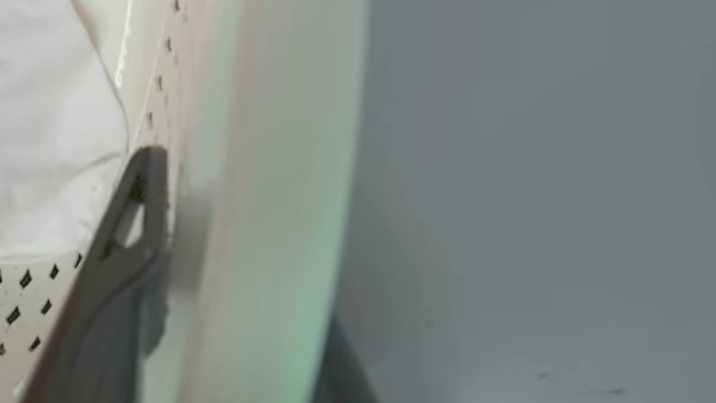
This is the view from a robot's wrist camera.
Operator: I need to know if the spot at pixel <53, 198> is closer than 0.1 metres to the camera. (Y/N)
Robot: N
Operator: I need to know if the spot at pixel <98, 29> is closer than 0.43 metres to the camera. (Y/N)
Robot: Y
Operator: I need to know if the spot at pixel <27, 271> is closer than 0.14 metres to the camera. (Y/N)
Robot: N
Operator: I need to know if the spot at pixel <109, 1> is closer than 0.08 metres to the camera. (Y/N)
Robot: N
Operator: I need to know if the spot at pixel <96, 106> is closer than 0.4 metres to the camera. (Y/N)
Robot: Y
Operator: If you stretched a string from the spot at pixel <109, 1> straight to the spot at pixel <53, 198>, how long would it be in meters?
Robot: ~0.073 metres
